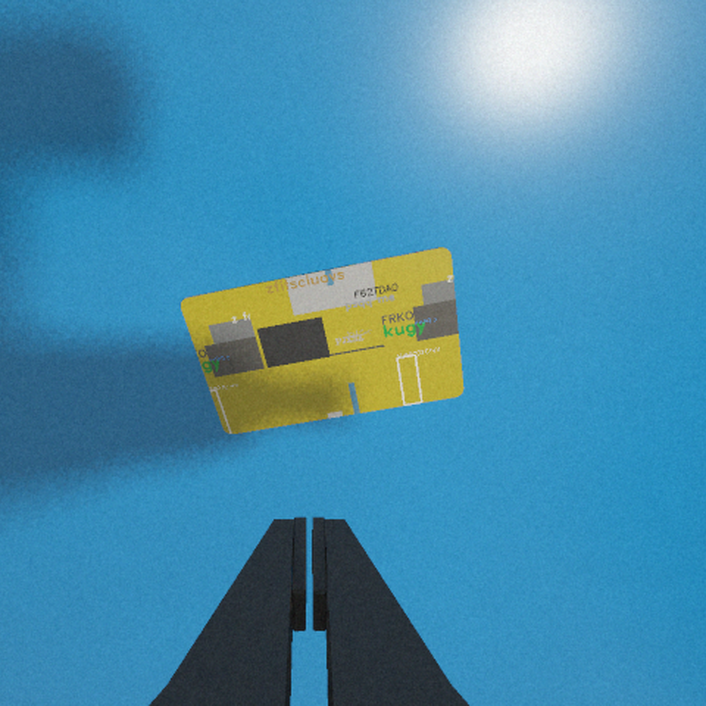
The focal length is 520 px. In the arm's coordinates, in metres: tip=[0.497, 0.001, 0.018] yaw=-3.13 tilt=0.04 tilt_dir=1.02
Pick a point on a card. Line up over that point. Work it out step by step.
Card: pixel (330, 341)
Going straight down, the gripper lands at: (314, 351)
Error right in the image ≈ 0.006 m
Error up in the image ≈ 0.004 m
Image right, in the arm's axes = (cos(yaw), sin(yaw)) = (cos(-3.13), sin(-3.13)) = (-1.000, -0.012)
Image up, in the arm's axes = (-sin(yaw), cos(yaw)) = (0.012, -1.000)
Move = error right × image right + error up × image up = 0.006 × (-1.000, -0.012) + 0.004 × (0.012, -1.000) = (-0.006, -0.004) m
Goal = tip + move = (0.497, 0.001) + (-0.006, -0.004) = (0.491, -0.003) m
Length of the move = √((-0.006)² + (-0.004)²) = 0.007 m
Lined up to begin with (within 0.02 m)? 0.007 < 0.02, so yes
